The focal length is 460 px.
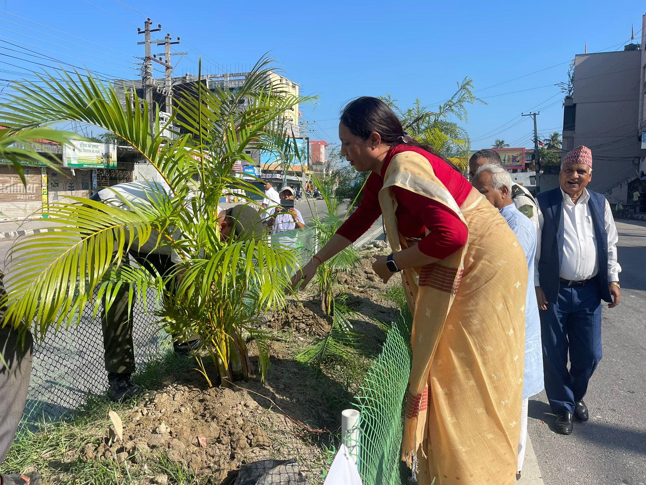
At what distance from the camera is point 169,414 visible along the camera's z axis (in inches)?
91.7

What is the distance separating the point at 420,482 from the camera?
2189 mm

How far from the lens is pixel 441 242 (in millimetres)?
1711

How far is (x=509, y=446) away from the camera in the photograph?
201cm

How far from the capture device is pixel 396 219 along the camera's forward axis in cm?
193

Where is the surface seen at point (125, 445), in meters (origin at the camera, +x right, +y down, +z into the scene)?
(-0.90, 0.93, 2.10)

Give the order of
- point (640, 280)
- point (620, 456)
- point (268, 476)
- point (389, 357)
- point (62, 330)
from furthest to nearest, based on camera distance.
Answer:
point (640, 280) → point (62, 330) → point (620, 456) → point (389, 357) → point (268, 476)

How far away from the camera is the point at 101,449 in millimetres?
2112

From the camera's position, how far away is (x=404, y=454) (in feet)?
6.66

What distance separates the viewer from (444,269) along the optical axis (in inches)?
73.0

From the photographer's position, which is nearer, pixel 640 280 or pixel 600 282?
pixel 600 282

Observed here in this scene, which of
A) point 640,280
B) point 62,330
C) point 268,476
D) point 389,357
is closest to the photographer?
point 268,476

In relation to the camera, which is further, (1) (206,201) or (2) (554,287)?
(2) (554,287)

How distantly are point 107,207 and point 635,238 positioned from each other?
1773 cm

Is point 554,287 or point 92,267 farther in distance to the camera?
point 554,287

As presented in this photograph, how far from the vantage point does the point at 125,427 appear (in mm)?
2228

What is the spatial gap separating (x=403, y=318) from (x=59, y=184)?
69.7 feet

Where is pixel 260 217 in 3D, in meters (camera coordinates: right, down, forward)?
(-0.39, -0.16, 2.87)

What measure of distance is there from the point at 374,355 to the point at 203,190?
1914mm

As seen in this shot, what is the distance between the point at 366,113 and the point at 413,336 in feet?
3.20

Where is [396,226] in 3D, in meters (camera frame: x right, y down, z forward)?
(0.31, -0.07, 1.92)

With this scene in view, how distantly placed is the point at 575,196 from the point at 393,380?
214 cm

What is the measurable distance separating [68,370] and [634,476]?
4.15m
